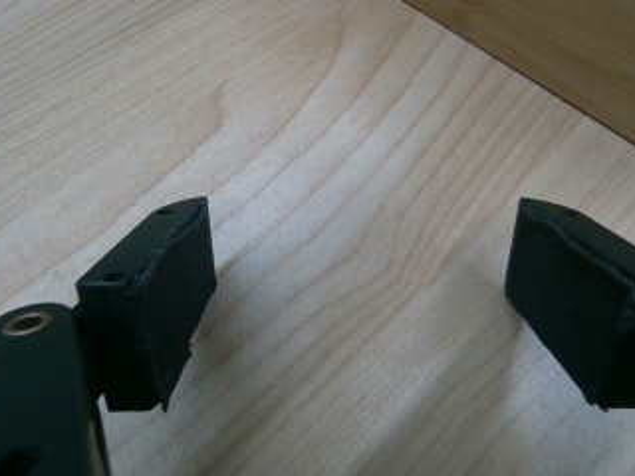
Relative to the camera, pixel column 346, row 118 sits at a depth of 12.5 centimetres.
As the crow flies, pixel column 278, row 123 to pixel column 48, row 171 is 6.3 centimetres.
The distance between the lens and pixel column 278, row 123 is 12.3 centimetres.
